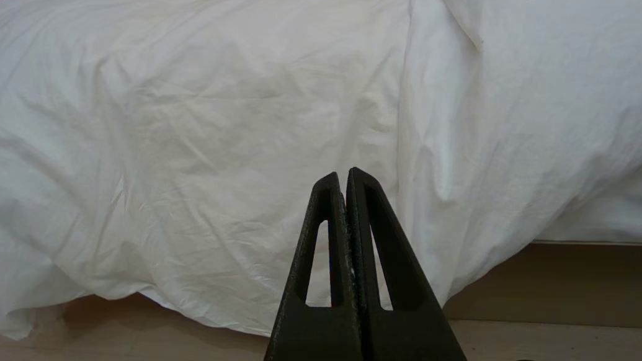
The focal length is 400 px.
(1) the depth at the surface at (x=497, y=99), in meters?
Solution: 0.415m
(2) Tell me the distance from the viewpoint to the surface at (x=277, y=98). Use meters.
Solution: 0.499m
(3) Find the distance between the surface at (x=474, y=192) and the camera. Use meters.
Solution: 0.431m
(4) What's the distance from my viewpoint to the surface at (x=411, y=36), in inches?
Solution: 19.1in
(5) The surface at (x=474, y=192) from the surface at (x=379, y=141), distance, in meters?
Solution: 0.123m
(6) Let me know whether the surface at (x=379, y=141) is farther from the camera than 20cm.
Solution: yes
